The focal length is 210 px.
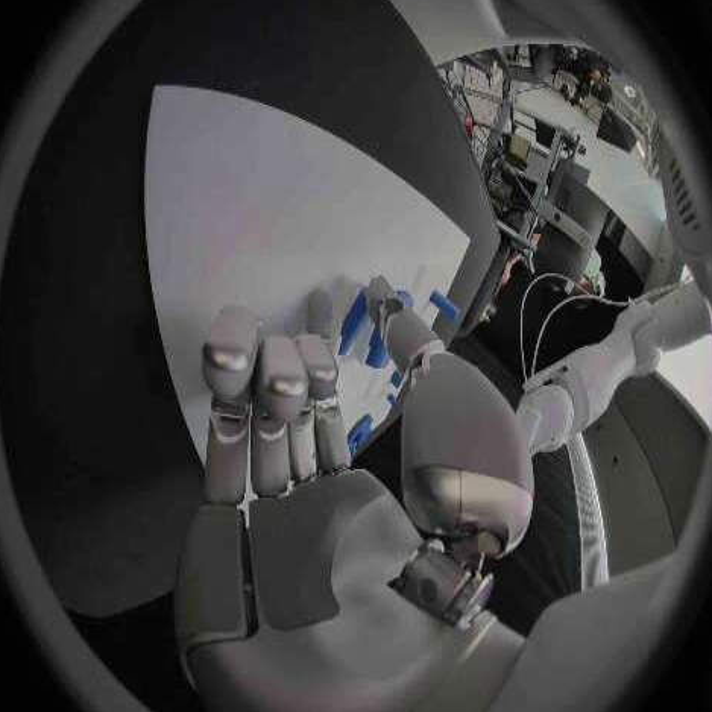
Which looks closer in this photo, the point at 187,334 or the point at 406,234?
the point at 187,334

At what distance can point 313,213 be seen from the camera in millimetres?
94

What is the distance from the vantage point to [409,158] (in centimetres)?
11.5

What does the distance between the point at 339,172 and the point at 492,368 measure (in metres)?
2.864

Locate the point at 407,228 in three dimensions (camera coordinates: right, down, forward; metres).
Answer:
(0.043, -0.084, 0.153)

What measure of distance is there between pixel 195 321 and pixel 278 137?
0.077m

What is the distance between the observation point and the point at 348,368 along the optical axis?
20.3 centimetres

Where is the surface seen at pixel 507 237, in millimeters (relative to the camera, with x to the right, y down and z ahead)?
(1019, -632, 1052)

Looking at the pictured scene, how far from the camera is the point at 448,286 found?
312 millimetres

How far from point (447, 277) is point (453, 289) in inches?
3.34

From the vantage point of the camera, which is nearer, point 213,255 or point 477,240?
point 213,255

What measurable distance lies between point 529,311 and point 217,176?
3307 millimetres

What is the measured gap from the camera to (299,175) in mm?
78

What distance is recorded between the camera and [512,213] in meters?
1.056

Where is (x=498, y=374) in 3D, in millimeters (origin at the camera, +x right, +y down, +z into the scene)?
(1862, 191, 2273)

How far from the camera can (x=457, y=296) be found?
1.351ft

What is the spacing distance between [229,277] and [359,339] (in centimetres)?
12.3

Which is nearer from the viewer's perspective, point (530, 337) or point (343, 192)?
point (343, 192)

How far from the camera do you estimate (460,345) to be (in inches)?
90.49

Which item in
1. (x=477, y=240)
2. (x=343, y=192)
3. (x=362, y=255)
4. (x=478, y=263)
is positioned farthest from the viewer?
(x=478, y=263)

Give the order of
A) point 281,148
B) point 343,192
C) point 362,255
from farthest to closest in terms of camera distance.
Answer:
point 362,255 → point 343,192 → point 281,148

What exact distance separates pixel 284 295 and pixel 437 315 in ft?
1.076

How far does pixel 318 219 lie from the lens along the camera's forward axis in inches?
3.86
